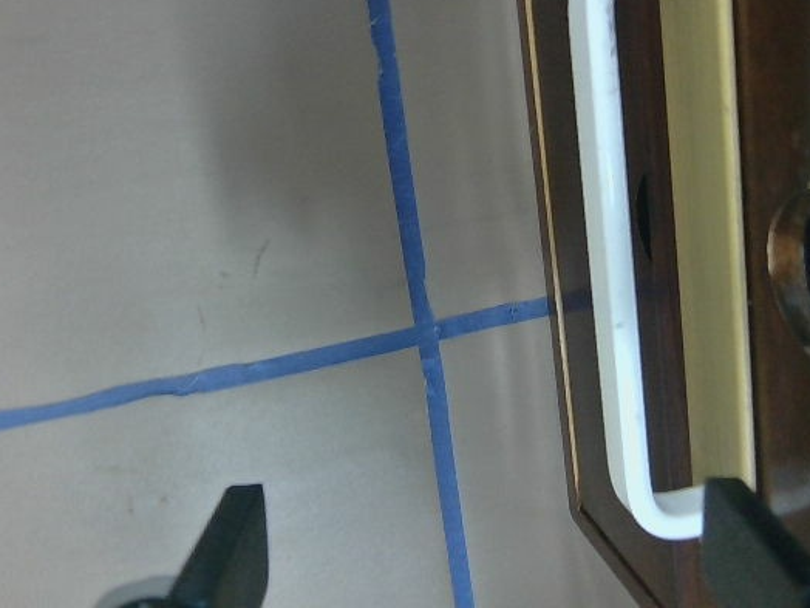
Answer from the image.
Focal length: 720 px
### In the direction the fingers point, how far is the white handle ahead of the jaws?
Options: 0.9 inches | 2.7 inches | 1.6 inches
1.6 inches

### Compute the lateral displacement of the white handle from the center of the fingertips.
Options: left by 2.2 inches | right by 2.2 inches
right by 2.2 inches

